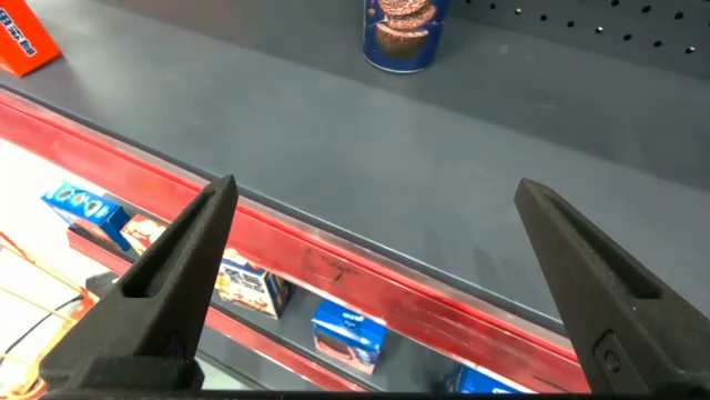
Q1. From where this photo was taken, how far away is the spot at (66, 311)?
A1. 107.8 cm

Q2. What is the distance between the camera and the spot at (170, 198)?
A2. 28.2 cm

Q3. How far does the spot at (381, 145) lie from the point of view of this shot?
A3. 28.7 cm

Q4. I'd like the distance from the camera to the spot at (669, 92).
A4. 35.1 cm

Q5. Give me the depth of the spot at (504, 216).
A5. 25.6 cm

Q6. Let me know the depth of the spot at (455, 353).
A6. 24.5 cm

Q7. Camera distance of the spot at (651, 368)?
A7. 6.8 cm

